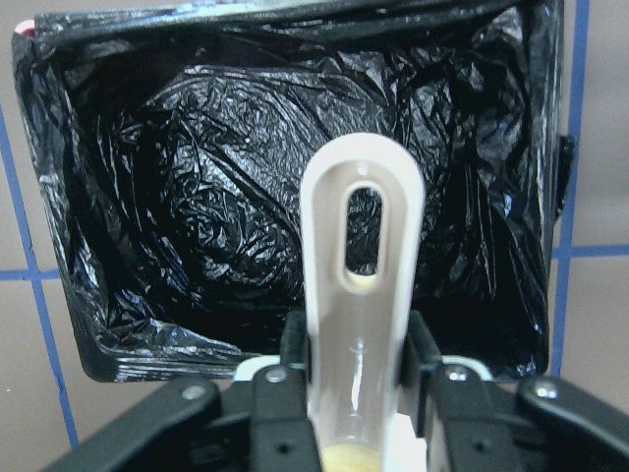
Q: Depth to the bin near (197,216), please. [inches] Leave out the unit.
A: 14.6
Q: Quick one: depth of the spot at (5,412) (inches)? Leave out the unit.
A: 18.7
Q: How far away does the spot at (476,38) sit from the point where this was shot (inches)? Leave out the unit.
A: 11.5
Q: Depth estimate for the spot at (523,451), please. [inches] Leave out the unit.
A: 4.1
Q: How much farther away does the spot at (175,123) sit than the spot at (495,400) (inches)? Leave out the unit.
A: 9.8
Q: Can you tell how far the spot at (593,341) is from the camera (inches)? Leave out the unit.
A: 15.5
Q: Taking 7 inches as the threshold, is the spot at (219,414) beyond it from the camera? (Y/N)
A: N
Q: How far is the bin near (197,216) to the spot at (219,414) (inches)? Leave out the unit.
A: 11.3
